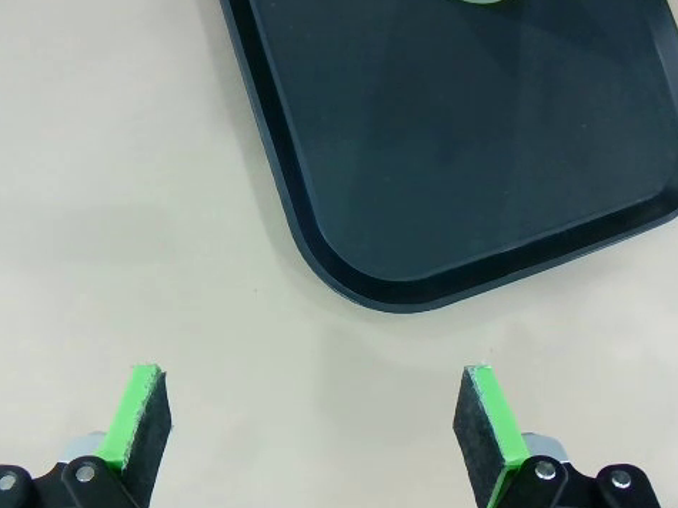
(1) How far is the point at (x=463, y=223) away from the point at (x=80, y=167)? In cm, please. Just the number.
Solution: 20.7
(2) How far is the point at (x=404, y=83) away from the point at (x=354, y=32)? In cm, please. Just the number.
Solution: 3.8
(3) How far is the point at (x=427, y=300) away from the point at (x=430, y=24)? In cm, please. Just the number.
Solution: 14.6
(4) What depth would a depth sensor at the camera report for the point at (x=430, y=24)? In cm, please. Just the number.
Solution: 25.6
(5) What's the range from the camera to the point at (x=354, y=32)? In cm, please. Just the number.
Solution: 25.3
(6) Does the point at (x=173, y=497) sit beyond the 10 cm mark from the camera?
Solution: yes
